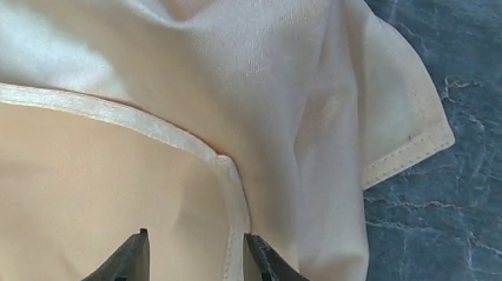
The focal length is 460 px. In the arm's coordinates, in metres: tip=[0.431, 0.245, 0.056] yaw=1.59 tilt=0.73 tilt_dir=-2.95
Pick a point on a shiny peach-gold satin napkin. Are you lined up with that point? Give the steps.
Shiny peach-gold satin napkin: at (107, 68)
Spot straight below the gripper: (206, 229)
Error right in the picture ≈ -0.036 m
Error up in the picture ≈ 0.059 m
Picture right, in the arm's axes = (cos(yaw), sin(yaw)) = (cos(1.59), sin(1.59)) = (-0.019, 1.000)
Picture up, in the arm's axes = (-sin(yaw), cos(yaw)) = (-1.000, -0.019)
Move = error right * picture right + error up * picture up = -0.036 * (-0.019, 1.000) + 0.059 * (-1.000, -0.019) = (-0.058, -0.037) m
New position = tip + move = (0.431, 0.245) + (-0.058, -0.037) = (0.373, 0.208) m
Distance to move = sqrt((-0.058)^2 + (-0.037)^2) = 0.069 m
Lined up (within 0.02 m)? 0.069 >= 0.02, so no
